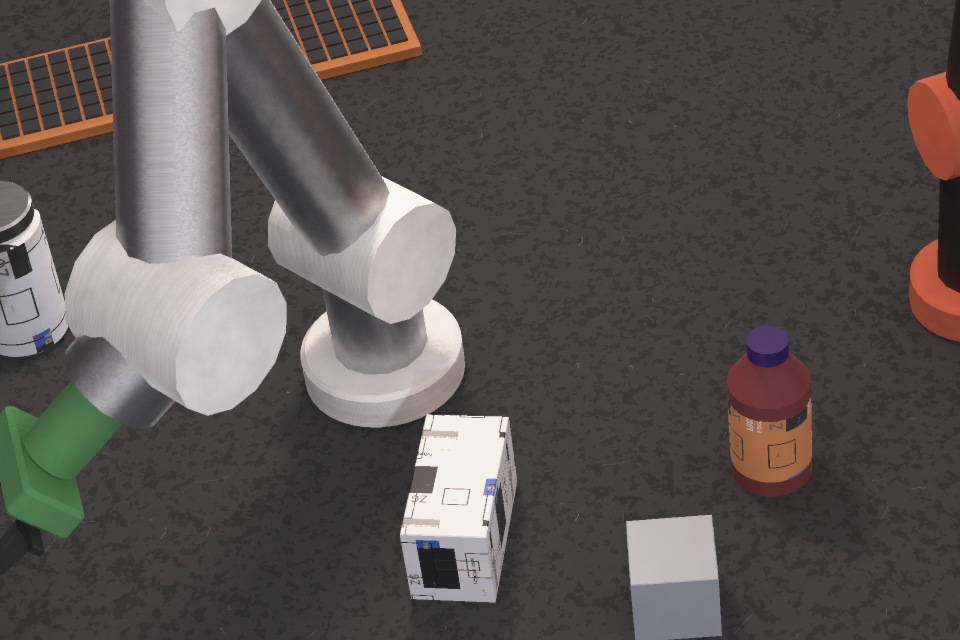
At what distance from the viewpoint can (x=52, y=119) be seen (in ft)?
7.440

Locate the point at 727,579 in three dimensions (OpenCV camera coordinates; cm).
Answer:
(17.8, 18.6, 180.7)

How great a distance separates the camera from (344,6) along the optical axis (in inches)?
92.58

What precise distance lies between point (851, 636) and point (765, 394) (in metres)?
0.182

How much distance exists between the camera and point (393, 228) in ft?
6.040

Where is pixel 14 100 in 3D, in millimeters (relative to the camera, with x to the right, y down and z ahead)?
(-425, -200, 2300)

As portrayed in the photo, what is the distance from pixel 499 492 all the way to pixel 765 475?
0.649 feet

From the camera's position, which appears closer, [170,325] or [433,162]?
[170,325]

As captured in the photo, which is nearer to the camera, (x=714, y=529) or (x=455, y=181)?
(x=714, y=529)

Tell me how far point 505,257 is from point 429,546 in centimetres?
38.0

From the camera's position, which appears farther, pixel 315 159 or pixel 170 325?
pixel 315 159

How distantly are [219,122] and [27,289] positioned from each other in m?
0.463

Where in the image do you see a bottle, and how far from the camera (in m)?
(770, 416), 1.806 m

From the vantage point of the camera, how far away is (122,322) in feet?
5.191

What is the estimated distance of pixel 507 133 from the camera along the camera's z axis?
2.213 metres

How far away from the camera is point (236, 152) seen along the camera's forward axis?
2233 millimetres

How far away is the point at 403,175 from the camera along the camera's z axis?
218.5cm

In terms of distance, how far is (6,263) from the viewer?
6.518ft
